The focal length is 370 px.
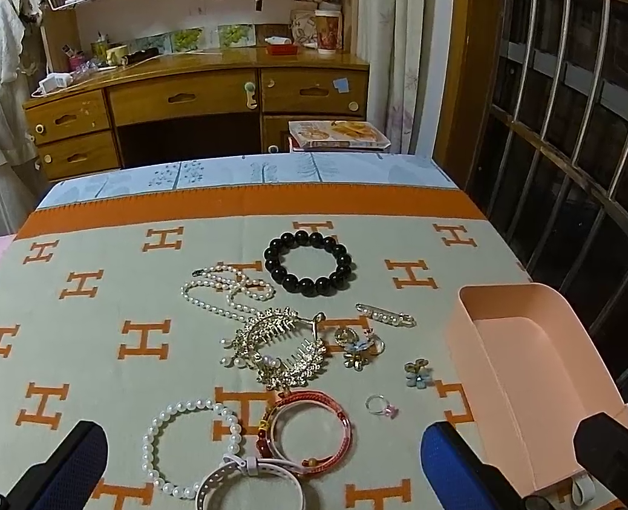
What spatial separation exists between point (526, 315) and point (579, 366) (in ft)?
0.260

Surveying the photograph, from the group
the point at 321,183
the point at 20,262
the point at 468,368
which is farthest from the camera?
the point at 321,183

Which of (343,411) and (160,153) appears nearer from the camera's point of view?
(343,411)

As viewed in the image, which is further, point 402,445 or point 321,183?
point 321,183

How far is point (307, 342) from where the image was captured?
29.8 centimetres

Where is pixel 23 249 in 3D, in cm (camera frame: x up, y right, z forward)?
(2.5, -38.0, 38.6)

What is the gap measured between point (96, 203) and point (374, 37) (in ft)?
3.100

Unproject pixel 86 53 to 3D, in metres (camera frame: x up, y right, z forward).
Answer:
(0.948, -0.931, 1.244)

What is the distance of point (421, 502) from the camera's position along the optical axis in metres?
0.198

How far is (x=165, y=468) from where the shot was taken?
0.669ft

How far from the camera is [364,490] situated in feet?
0.672

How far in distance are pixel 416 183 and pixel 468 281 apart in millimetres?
214

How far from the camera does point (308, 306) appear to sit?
33.2 centimetres

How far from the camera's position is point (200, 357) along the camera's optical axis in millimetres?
279

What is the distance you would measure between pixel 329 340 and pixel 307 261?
0.103 metres

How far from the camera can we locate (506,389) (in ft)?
0.878

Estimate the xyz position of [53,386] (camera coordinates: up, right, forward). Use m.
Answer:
(-0.103, -0.216, 0.240)

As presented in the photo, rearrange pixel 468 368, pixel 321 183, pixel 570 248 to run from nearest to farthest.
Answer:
pixel 468 368 < pixel 321 183 < pixel 570 248

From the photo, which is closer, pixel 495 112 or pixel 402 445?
pixel 402 445

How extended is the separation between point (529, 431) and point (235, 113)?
1.200 m

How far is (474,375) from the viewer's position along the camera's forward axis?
257 millimetres

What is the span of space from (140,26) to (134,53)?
0.182 meters

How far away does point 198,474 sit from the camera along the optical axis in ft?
0.670
